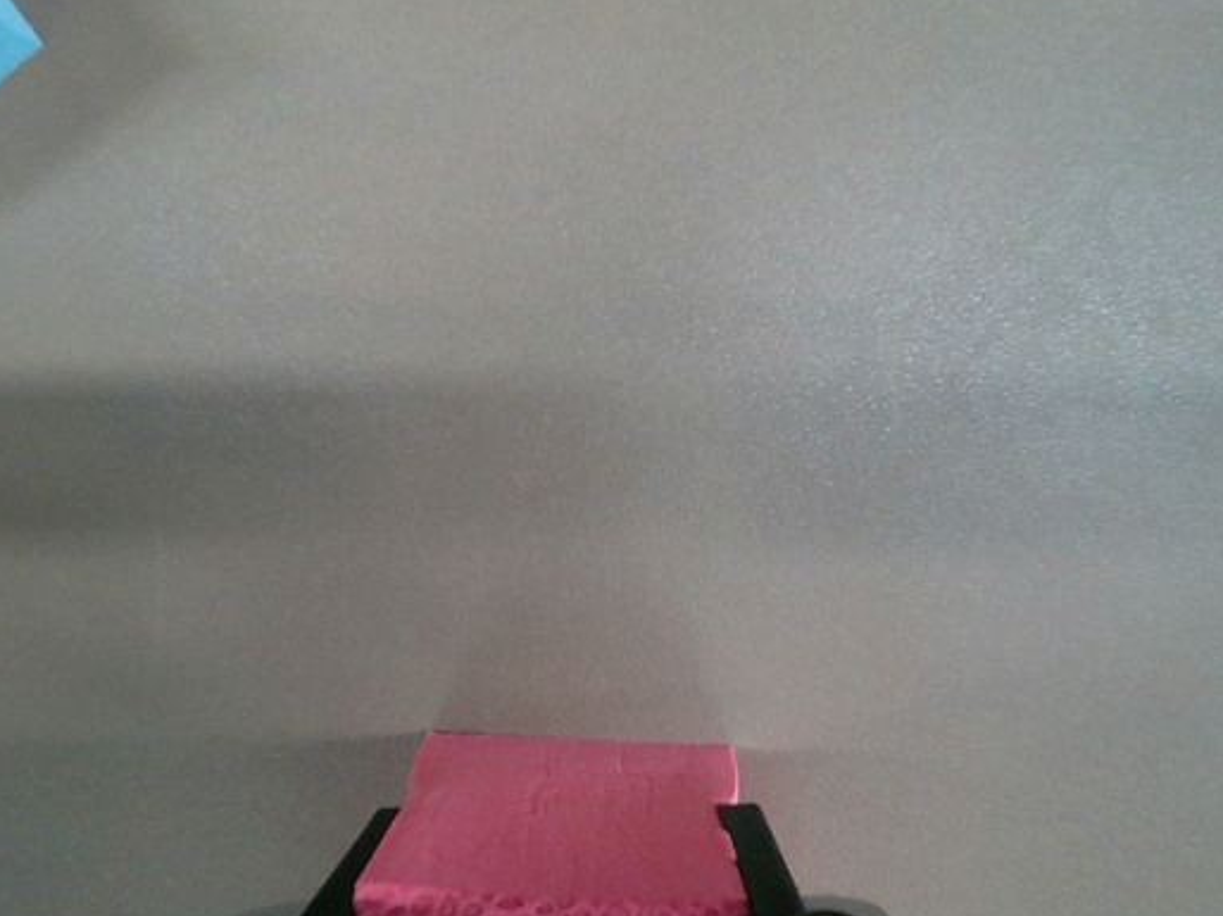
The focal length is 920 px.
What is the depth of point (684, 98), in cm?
16.7
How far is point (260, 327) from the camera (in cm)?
17.2
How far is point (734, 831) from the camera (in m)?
0.14
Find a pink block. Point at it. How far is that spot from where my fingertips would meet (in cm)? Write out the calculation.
Where the fingertips would meet: at (568, 845), depth ≈ 16.4 cm
Pink block: at (553, 898), depth ≈ 12.4 cm
Forward = object depth − fingertip depth = 12.4 − 16.4 = -4.0 cm
Right of the fingertips ≈ 0.1 cm
Down from the fingertips ≈ -0.8 cm
Straight-line distance = √(forward² + right² + down²) = √((-4.0)² + 0.1² + (-0.8)²) = 4.1 cm
